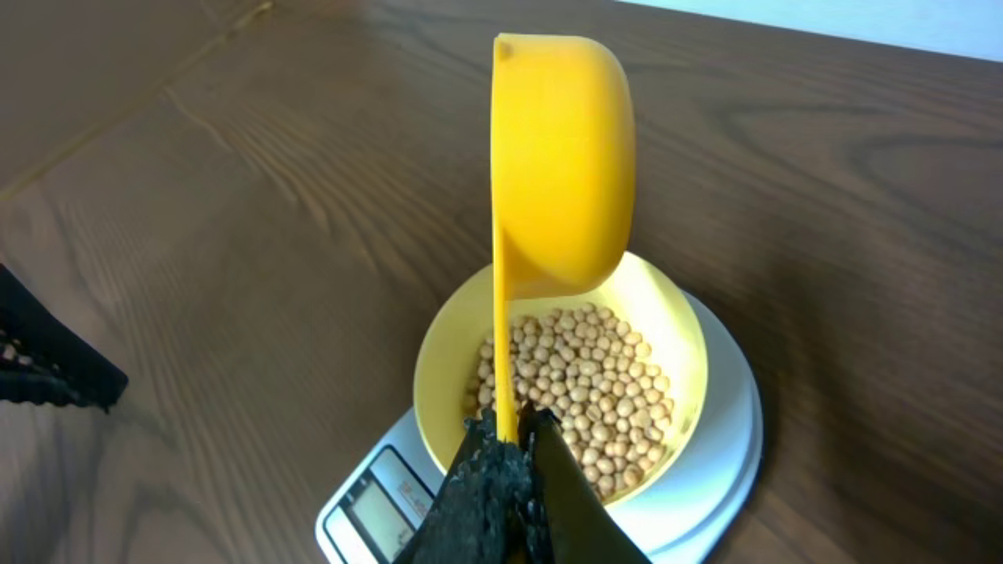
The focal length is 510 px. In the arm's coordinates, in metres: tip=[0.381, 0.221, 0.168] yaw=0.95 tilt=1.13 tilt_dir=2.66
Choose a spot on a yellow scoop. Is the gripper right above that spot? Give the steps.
Yellow scoop: at (561, 112)
Where the gripper would land: below the picture
Error right in the picture ≈ 0.023 m
Error up in the picture ≈ 0.058 m
Picture right, in the arm's axes = (cos(yaw), sin(yaw)) = (cos(0.95), sin(0.95)) = (0.582, 0.813)
Picture up, in the arm's axes = (-sin(yaw), cos(yaw)) = (-0.813, 0.582)
Move = error right × picture right + error up × picture up = 0.023 × (0.582, 0.813) + 0.058 × (-0.813, 0.582) = (-0.034, 0.052) m
Target = tip + move = (0.381, 0.221) + (-0.034, 0.052) = (0.347, 0.273) m
Length of the move = √((-0.034)² + 0.052²) = 0.062 m
Lined up (within 0.02 m)? 0.062 ≥ 0.02, so no
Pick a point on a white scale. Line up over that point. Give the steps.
White scale: at (674, 519)
Where the gripper would land: below the picture
Error right in the picture ≈ 0.036 m
Error up in the picture ≈ 0.020 m
Picture right, in the arm's axes = (cos(yaw), sin(yaw)) = (cos(0.95), sin(0.95)) = (0.582, 0.813)
Picture up, in the arm's axes = (-sin(yaw), cos(yaw)) = (-0.813, 0.582)
Move = error right × picture right + error up × picture up = 0.036 × (0.582, 0.813) + 0.020 × (-0.813, 0.582) = (0.005, 0.041) m
Target = tip + move = (0.381, 0.221) + (0.005, 0.041) = (0.386, 0.262) m
Length of the move = √(0.005² + 0.041²) = 0.041 m
Lined up before the move (within 0.02 m)? 0.041 ≥ 0.02, so no
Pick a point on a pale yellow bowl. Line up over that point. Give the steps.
Pale yellow bowl: at (638, 292)
Where the gripper would land: below the picture
Error right in the picture ≈ 0.037 m
Error up in the picture ≈ 0.101 m
Picture right, in the arm's axes = (cos(yaw), sin(yaw)) = (cos(0.95), sin(0.95)) = (0.582, 0.813)
Picture up, in the arm's axes = (-sin(yaw), cos(yaw)) = (-0.813, 0.582)
Move = error right × picture right + error up × picture up = 0.037 × (0.582, 0.813) + 0.101 × (-0.813, 0.582) = (-0.061, 0.089) m
Target = tip + move = (0.381, 0.221) + (-0.061, 0.089) = (0.320, 0.310) m
Length of the move = √((-0.061)² + 0.089²) = 0.108 m
Lined up before the move (within 0.02 m)? 0.108 ≥ 0.02, so no
